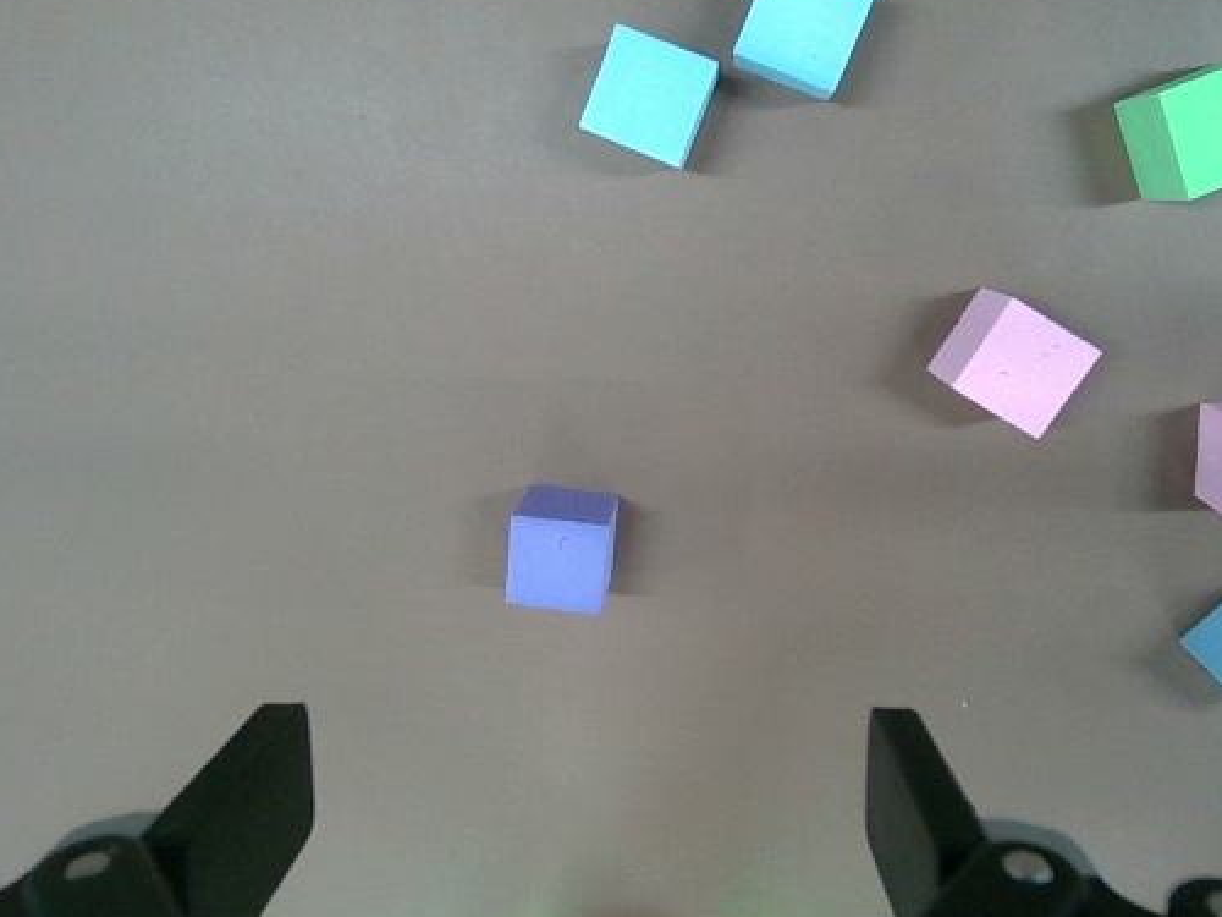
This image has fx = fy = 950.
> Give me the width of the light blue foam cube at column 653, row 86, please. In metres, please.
0.061
